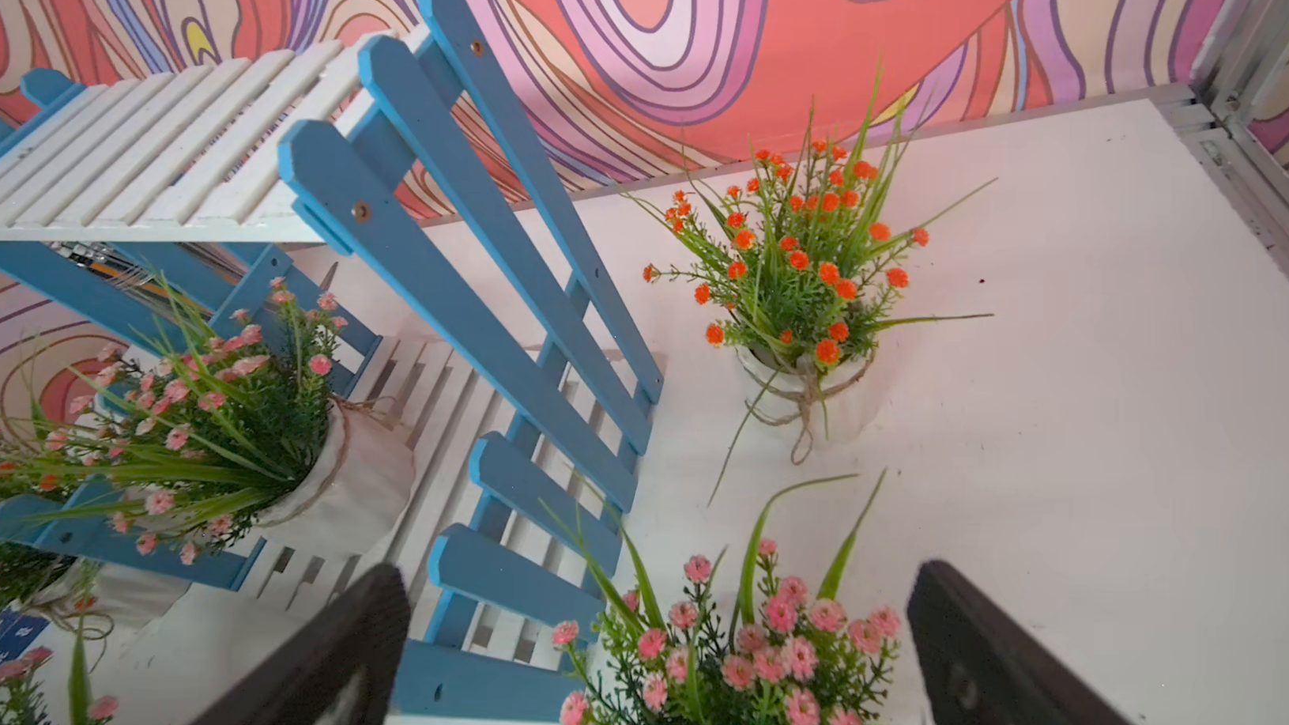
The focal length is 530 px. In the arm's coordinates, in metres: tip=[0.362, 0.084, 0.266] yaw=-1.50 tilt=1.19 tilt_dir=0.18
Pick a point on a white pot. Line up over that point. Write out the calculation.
White pot: pixel (344, 508)
Spot straight below the gripper: (749, 676)
Gap right in the picture ≈ -0.275 m
Gap up in the picture ≈ 0.102 m
Picture right, in the arm's axes = (cos(yaw), sin(yaw)) = (cos(-1.50), sin(-1.50)) = (0.071, -0.997)
Picture up, in the arm's axes = (-sin(yaw), cos(yaw)) = (0.997, 0.071)
Move = gap right × picture right + gap up × picture up = -0.275 × (0.071, -0.997) + 0.102 × (0.997, 0.071) = (0.082, 0.281) m
New position = tip + move = (0.362, 0.084) + (0.082, 0.281) = (0.444, 0.365) m
Distance to move = √(0.082² + 0.281²) = 0.293 m
Already lined up (within 0.02 m)? 0.293 ≥ 0.02, so no
